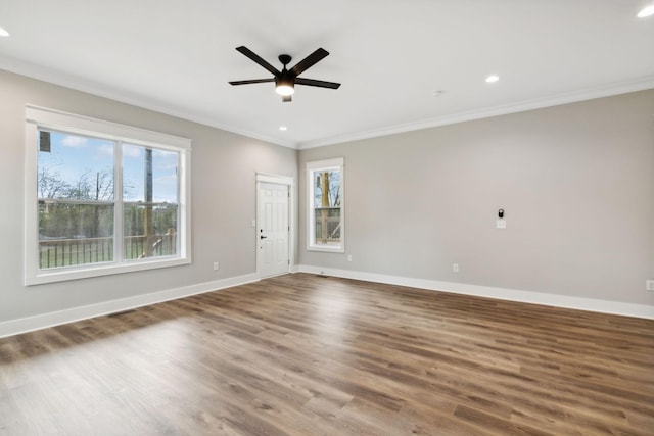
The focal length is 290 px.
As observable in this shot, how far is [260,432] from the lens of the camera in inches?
67.4

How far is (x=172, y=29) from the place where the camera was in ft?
8.54

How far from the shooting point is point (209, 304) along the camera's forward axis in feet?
13.9

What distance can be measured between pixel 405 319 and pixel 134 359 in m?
2.88

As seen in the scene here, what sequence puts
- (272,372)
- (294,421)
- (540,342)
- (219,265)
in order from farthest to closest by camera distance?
1. (219,265)
2. (540,342)
3. (272,372)
4. (294,421)

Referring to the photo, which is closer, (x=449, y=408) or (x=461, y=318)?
(x=449, y=408)

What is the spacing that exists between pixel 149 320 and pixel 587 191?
5.94 m

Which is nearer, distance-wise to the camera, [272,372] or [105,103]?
[272,372]

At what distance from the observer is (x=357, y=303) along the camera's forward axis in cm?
427

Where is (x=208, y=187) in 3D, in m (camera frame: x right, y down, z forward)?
(-2.04, -0.53, 5.03)

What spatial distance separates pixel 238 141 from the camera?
18.1 ft

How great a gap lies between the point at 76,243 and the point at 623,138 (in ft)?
23.3

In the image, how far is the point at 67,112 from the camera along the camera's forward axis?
3.52 m

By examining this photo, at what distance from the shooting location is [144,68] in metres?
3.30

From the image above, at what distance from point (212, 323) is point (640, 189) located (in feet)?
18.2

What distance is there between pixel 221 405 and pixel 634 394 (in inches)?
113

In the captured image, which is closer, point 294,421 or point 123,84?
point 294,421

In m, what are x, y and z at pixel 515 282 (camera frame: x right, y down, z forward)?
(2.85, 0.97, 4.40)

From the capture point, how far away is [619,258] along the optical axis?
376 cm

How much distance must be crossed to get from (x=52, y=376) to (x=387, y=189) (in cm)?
504

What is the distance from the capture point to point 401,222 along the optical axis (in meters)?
5.44

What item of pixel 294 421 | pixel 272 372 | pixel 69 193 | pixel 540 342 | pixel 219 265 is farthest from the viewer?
pixel 219 265

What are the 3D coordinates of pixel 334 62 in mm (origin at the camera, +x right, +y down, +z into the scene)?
(84, -1693, 3168)
